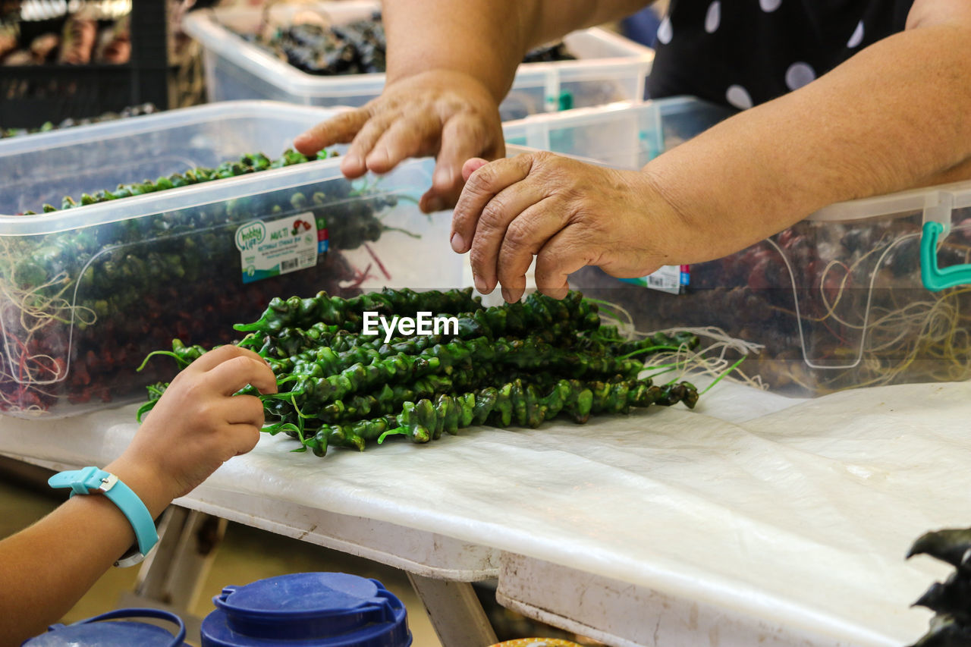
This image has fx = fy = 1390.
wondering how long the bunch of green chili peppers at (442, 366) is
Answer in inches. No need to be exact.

About 16 inches

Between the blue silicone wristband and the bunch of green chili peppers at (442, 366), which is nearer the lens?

The blue silicone wristband

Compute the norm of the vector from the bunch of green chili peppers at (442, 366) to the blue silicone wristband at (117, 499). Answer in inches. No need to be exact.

About 10 inches

